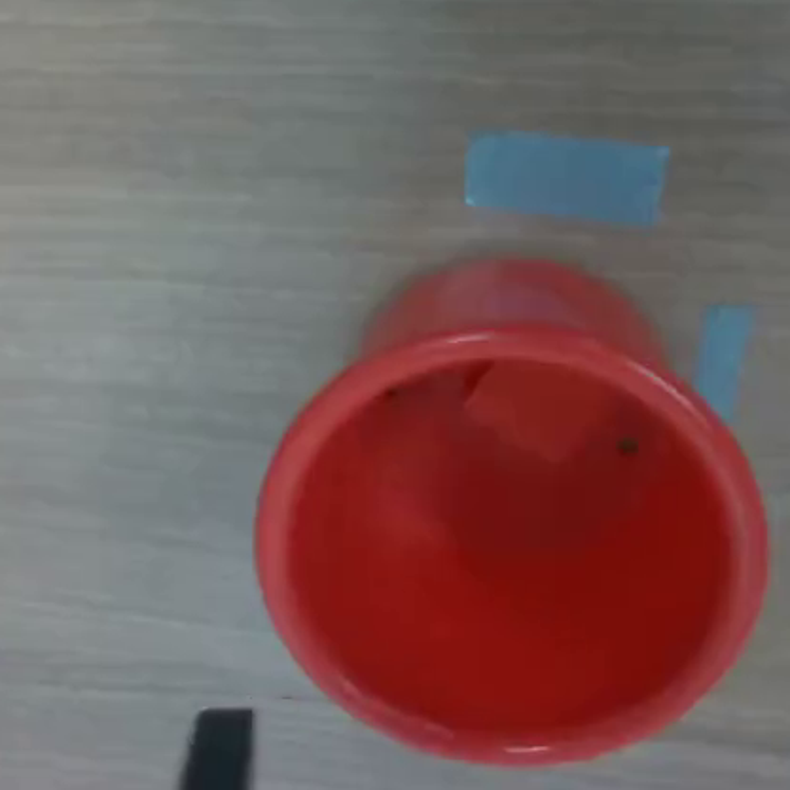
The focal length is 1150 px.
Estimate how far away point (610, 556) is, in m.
0.27
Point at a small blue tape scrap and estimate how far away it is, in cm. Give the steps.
Location: (605, 182)
Edge pixels: (467, 165), (661, 188)
Apparent size = sqrt((661 - 467)^2 + (188 - 165)^2) = 195 px
Physical size ≈ 4.4 cm
Distance = focal length * physical size / apparent size = 1150 * 4.4 / 195 = 25.9 cm
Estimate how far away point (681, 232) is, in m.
0.27
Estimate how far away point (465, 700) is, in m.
0.24
